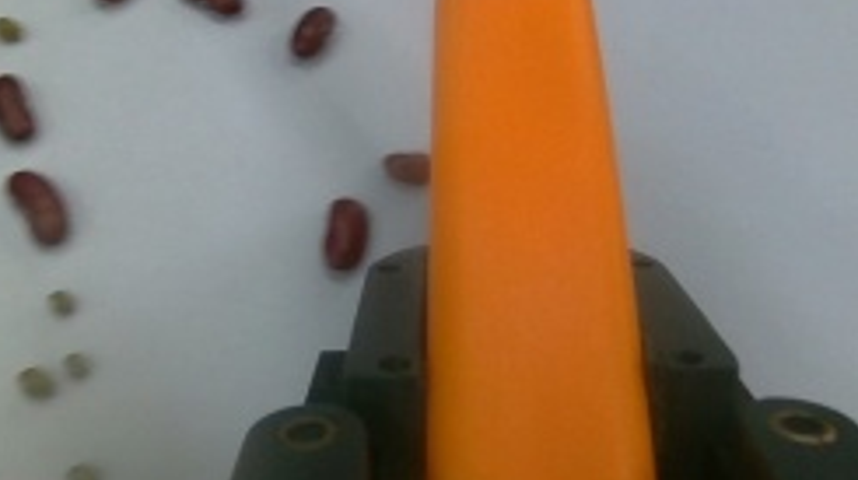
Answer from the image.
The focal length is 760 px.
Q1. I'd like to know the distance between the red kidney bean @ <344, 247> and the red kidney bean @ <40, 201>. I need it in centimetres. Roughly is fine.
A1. The actual distance between the red kidney bean @ <344, 247> and the red kidney bean @ <40, 201> is close to 6 centimeters.

